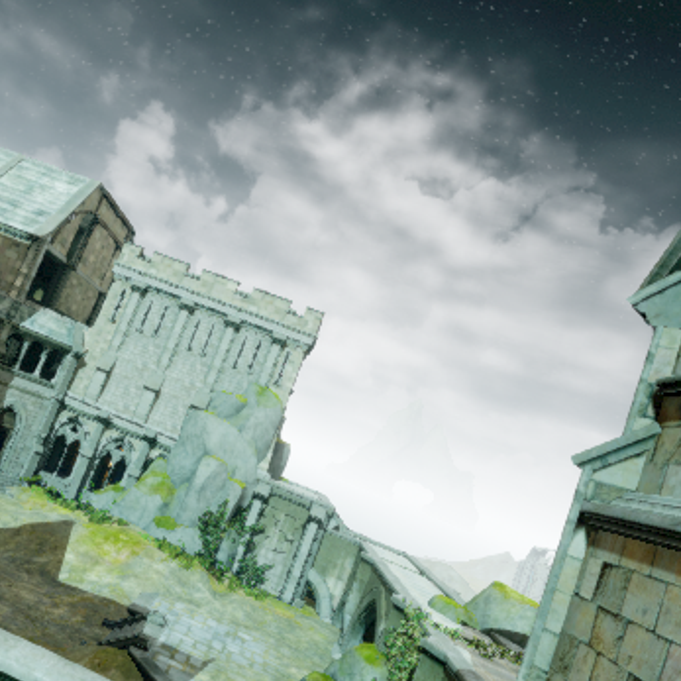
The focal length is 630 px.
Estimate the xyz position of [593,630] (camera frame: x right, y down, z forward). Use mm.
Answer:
(2581, 3101, 7315)

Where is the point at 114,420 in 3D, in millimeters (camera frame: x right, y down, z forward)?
(-14296, 5057, 37302)

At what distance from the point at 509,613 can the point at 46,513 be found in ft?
74.0

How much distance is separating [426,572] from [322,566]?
5.93 meters

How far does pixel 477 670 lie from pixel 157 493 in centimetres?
2189

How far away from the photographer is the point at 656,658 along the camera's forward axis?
246 inches

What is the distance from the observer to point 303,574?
3685 centimetres

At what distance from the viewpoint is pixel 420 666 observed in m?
18.5

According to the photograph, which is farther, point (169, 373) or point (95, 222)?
point (95, 222)

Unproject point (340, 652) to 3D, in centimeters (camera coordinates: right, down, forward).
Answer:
(-33, 1527, 3121)

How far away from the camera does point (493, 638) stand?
80.1 feet

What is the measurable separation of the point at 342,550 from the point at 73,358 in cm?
2021

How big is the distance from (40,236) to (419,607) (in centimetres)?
2945

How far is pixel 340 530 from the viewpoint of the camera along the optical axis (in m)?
38.3

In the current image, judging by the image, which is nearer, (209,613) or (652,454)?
(652,454)

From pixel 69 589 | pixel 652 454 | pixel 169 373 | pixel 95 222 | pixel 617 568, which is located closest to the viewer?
pixel 617 568

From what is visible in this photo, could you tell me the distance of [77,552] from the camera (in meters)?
28.4

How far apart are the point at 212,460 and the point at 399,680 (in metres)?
17.5

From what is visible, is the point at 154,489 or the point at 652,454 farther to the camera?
the point at 154,489

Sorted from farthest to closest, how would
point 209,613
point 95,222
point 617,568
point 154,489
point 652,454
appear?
point 95,222
point 154,489
point 209,613
point 652,454
point 617,568

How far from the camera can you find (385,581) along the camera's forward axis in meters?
28.0

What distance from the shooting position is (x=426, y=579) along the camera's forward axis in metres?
34.5

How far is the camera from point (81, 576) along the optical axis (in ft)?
88.8
